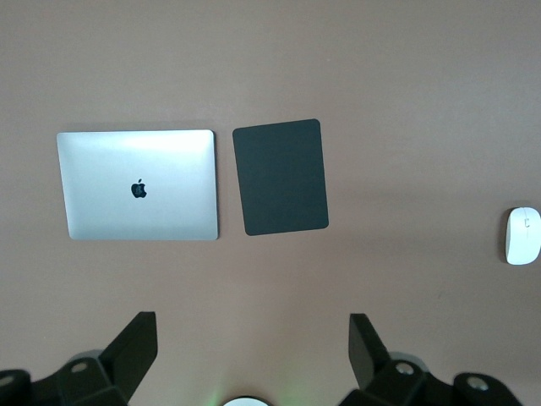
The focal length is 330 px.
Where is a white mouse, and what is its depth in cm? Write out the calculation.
Position in the image: (522, 241)
Edges: (523, 207), (523, 264)
Span in the image = 264 - 207 = 57 px
Physical span ≈ 11.0 cm
Distance = focal length × physical span / span in the image = 330 × 11.0 / 57 = 63.7 cm
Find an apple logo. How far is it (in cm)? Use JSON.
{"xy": [138, 188], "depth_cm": 62.9}
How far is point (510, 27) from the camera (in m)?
0.563
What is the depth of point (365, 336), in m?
0.127
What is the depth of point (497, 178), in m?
0.611
